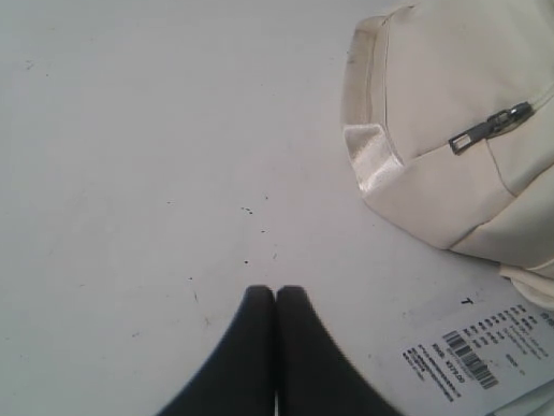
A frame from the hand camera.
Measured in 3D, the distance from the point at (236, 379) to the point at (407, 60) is 199 millimeters.
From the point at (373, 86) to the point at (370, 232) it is 77 millimeters.
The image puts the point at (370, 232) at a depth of 226 millimeters.
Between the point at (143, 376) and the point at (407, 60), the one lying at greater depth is the point at (407, 60).
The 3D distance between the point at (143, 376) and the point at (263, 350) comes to 96 millimeters.
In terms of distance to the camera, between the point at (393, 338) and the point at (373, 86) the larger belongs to the point at (373, 86).
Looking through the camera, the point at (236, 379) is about 80 millimeters away.
